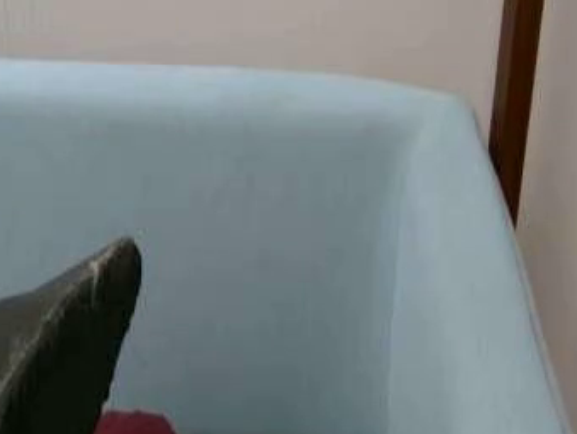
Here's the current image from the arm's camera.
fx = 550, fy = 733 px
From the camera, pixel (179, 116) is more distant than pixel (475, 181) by 10.6 centimeters.
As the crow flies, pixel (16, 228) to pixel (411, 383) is 53.6 centimeters.
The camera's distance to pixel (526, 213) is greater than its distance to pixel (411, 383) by 26.4 centimeters.
